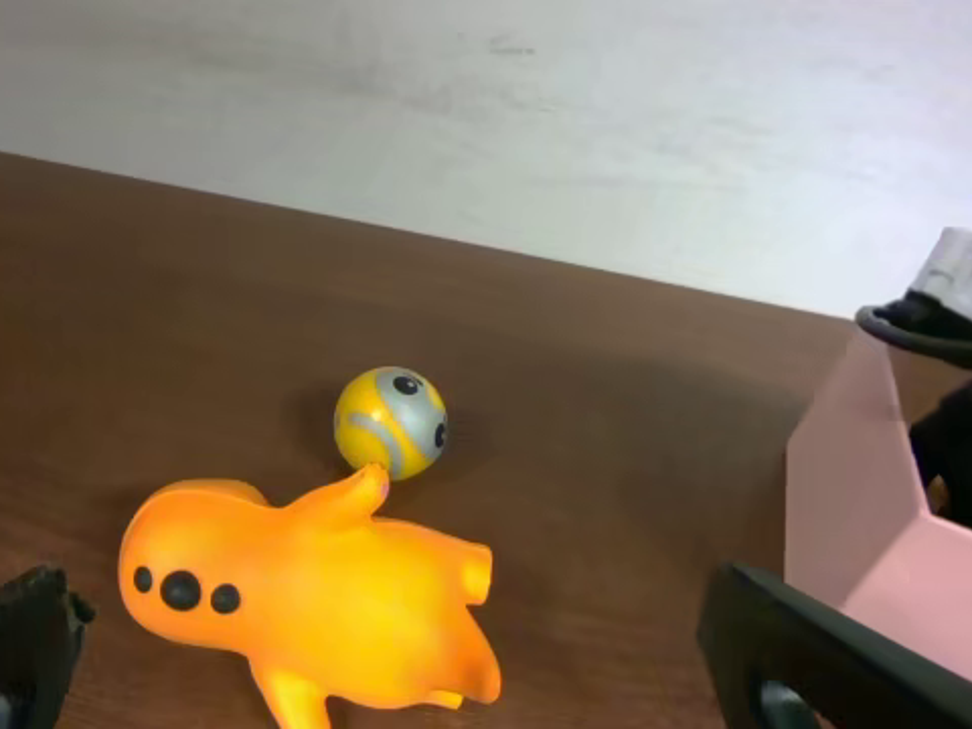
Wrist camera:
### Order the orange toy animal at (318,588) and the ball at (389,412) by distance to the camera: which is closest?
The orange toy animal

### How long would a straight line from the ball at (389,412) to the orange toy animal at (318,588) be? [mm]
108mm

### teleop here, will the ball at (389,412) fit between the pads at 30mm open? (yes/no)
No

